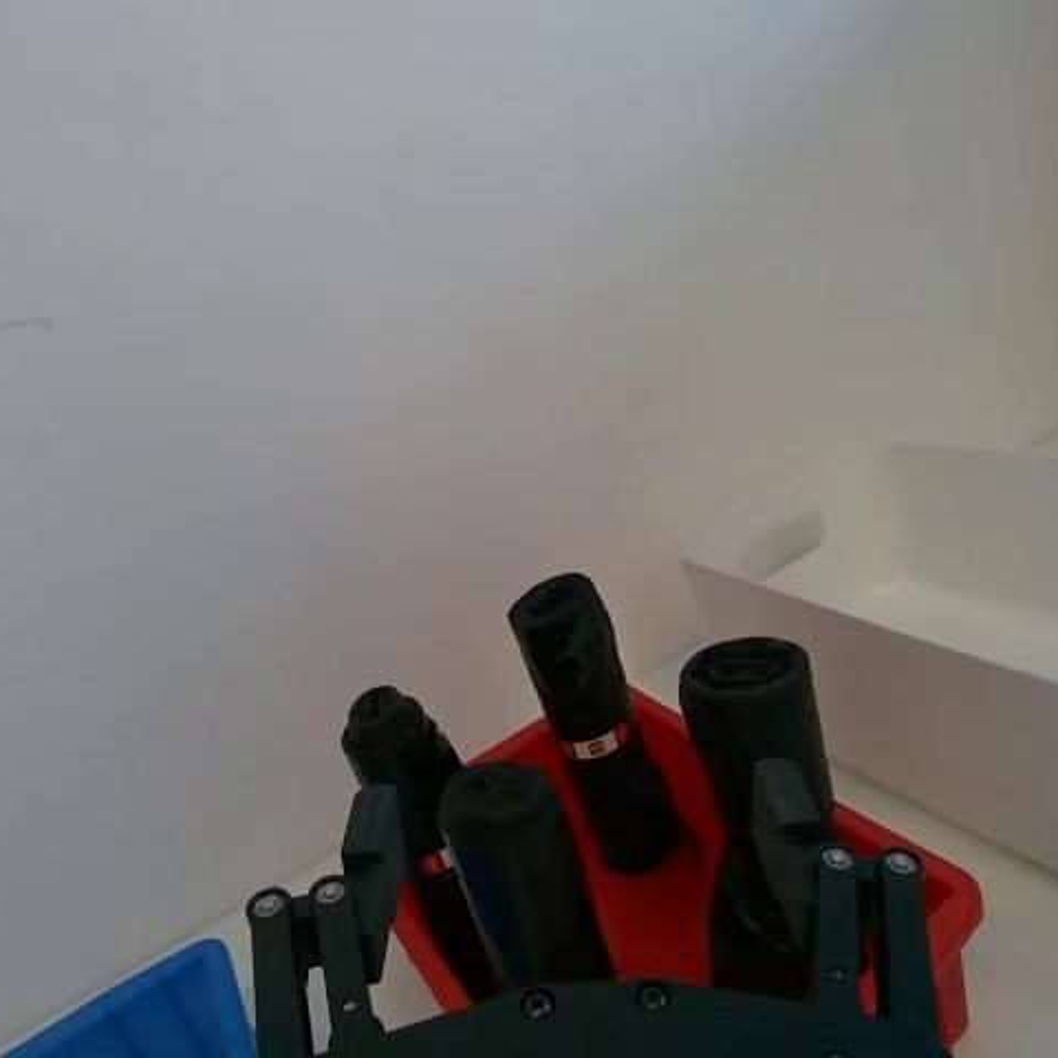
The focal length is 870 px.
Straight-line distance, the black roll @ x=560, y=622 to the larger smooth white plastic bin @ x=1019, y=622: 33.6 centimetres.
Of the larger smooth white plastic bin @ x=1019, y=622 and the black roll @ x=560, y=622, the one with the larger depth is the larger smooth white plastic bin.
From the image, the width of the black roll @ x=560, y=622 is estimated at 3.8 centimetres.
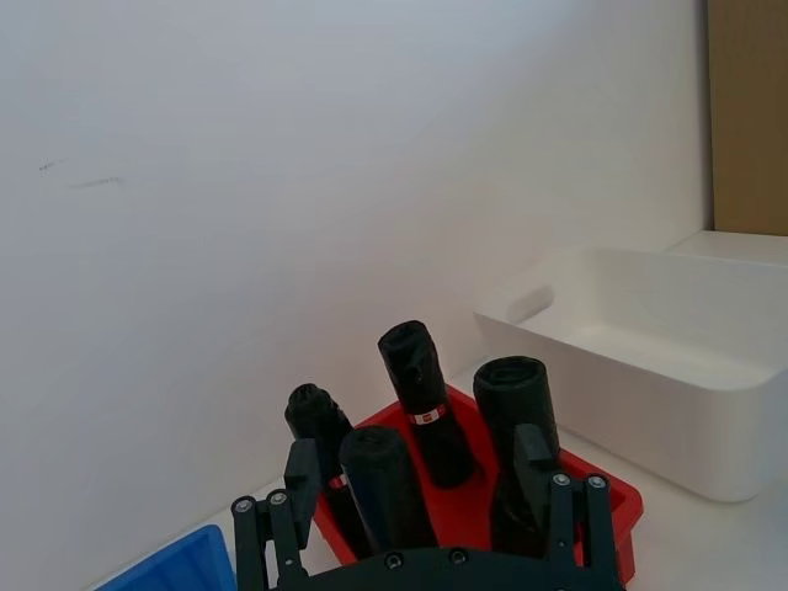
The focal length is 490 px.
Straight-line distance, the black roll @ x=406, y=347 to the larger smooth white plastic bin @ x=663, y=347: 33.6 centimetres.
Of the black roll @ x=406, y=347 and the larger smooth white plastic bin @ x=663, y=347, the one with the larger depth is the larger smooth white plastic bin.
